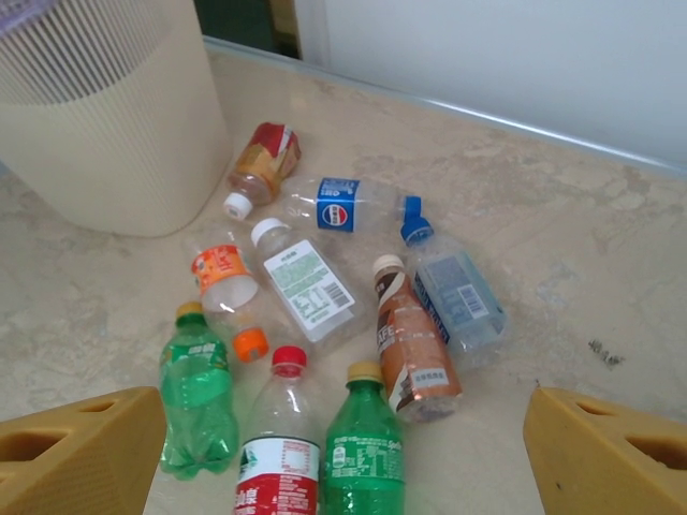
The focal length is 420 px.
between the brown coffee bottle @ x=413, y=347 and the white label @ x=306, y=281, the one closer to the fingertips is the brown coffee bottle.
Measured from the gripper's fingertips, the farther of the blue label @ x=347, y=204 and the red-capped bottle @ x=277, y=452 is the blue label.
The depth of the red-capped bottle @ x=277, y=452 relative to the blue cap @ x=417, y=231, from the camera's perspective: closer.
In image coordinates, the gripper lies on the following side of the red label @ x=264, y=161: right.
